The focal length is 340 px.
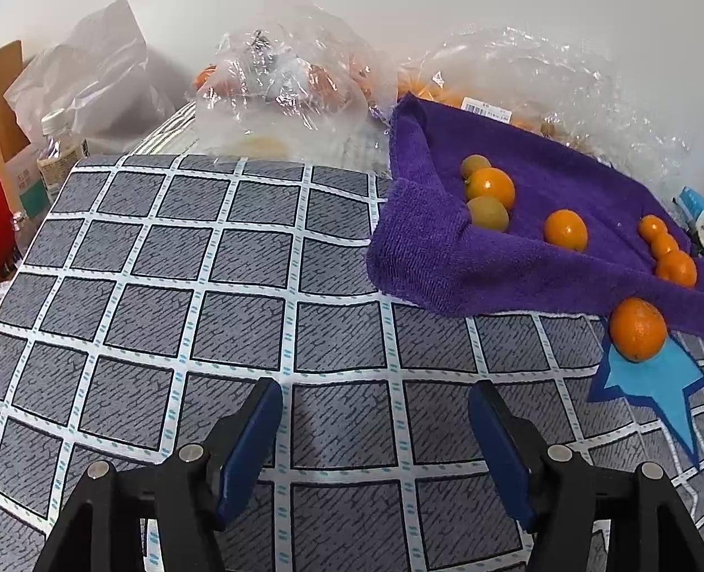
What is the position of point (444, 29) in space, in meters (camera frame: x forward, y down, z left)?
(0.347, -0.340, -0.114)

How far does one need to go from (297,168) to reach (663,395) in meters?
0.278

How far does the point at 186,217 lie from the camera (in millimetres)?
169

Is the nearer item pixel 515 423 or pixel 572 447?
pixel 515 423

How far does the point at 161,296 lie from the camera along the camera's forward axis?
0.138 meters

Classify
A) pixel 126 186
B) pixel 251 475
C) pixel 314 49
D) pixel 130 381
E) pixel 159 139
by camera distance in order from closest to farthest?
1. pixel 251 475
2. pixel 130 381
3. pixel 126 186
4. pixel 159 139
5. pixel 314 49

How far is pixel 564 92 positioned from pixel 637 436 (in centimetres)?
43.2

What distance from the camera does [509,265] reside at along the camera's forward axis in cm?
14.0

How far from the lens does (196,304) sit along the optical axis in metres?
0.138

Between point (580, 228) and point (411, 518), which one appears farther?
point (580, 228)

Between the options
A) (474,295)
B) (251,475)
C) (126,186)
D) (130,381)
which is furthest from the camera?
(126,186)

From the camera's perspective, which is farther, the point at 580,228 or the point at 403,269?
the point at 580,228

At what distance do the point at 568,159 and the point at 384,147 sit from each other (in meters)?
0.209

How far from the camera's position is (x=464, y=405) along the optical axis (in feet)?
0.414

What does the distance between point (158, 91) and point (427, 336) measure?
47.5 centimetres

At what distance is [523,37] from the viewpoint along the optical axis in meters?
0.289

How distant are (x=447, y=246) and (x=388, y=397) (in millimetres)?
62

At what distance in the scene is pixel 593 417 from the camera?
0.127 metres

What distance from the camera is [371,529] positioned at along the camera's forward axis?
8.9cm

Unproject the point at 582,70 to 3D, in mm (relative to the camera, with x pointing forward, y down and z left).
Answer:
(332, -312, -317)

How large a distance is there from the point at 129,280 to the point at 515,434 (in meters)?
0.166

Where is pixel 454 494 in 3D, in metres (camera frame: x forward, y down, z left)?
(0.099, 0.072, -0.034)

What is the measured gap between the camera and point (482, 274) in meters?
0.139
